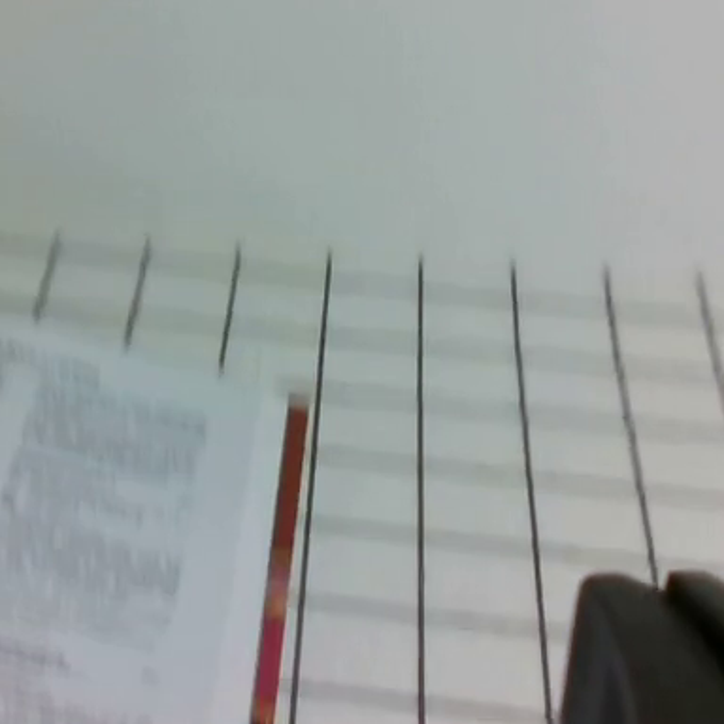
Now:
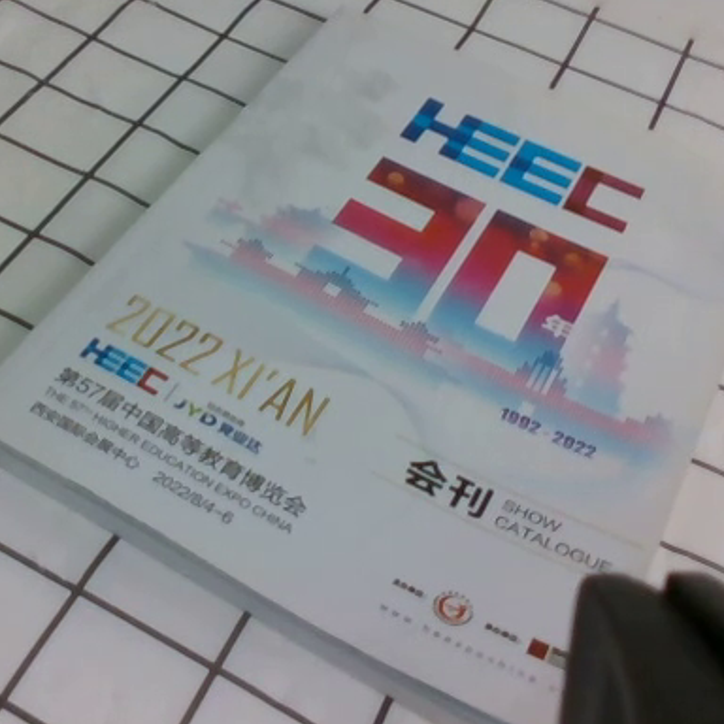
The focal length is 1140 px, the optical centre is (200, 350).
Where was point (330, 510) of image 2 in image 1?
out of view
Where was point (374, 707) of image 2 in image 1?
out of view
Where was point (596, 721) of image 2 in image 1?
on the gripper
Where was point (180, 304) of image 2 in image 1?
out of view
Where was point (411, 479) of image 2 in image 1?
out of view
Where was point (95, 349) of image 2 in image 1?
out of view
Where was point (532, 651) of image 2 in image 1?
out of view
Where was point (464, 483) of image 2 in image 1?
out of view
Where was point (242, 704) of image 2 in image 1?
out of view
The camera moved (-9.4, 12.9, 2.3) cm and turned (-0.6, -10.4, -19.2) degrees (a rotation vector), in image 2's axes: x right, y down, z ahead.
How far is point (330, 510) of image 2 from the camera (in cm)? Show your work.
Match in image 1: out of view, so can't triangulate
Estimated depth ≈ 37.2 cm
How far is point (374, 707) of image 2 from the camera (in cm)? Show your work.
Match in image 1: out of view, so can't triangulate
Estimated depth ≈ 34.4 cm
